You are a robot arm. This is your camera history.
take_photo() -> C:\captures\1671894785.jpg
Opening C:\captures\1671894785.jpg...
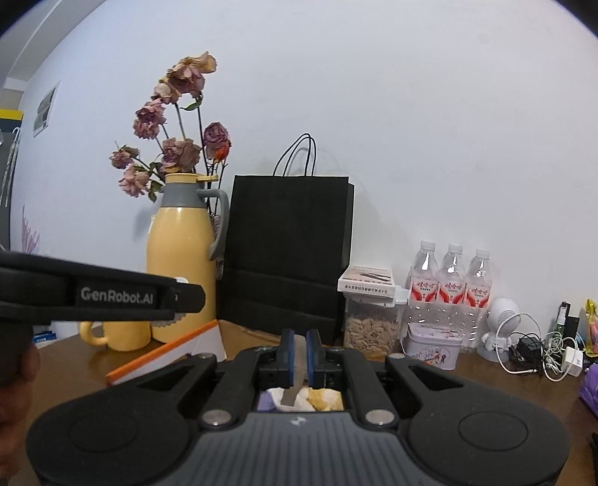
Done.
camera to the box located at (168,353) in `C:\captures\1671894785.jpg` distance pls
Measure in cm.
32.1 cm

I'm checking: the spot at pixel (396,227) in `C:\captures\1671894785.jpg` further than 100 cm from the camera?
No

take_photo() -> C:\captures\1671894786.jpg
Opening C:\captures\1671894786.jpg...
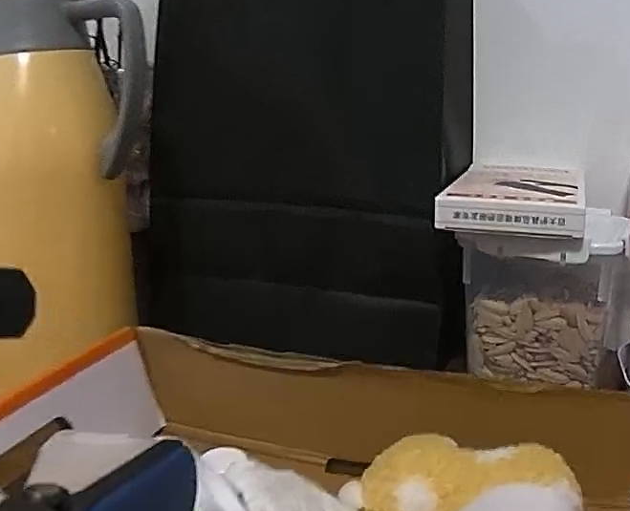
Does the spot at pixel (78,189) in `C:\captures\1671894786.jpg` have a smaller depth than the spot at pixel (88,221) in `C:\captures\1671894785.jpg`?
Yes

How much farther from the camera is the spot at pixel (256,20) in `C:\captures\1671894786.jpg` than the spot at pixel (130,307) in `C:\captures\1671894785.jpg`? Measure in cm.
43.0 cm

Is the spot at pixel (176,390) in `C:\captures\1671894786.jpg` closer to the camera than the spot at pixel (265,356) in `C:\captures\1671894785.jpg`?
No

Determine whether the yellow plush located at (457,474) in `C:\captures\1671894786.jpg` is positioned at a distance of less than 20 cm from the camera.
No

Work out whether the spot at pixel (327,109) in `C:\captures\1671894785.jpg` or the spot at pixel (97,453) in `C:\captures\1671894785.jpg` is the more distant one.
The spot at pixel (327,109) in `C:\captures\1671894785.jpg`

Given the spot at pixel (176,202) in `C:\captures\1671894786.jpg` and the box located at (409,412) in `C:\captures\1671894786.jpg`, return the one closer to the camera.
The box located at (409,412) in `C:\captures\1671894786.jpg`

